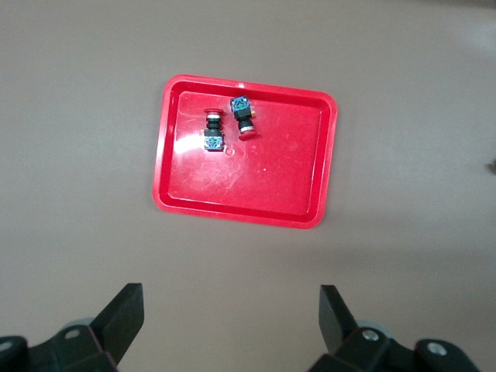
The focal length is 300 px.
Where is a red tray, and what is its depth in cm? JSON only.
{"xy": [267, 178], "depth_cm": 60.3}
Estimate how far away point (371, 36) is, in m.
0.59
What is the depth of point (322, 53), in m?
0.59
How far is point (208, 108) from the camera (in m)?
0.60
